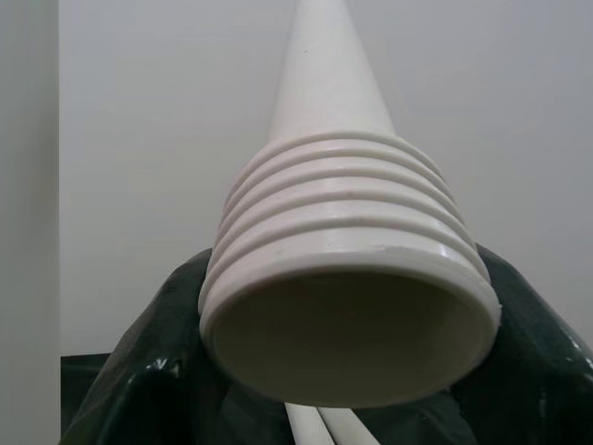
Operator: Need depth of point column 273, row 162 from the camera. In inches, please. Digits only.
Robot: 2.6
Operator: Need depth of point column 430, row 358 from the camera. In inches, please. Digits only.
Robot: 2.7
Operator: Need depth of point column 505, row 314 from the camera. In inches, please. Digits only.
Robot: 2.4
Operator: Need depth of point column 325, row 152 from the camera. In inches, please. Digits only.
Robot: 2.5
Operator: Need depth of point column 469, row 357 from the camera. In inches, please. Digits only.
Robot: 2.5
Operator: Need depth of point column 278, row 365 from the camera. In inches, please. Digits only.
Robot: 2.9
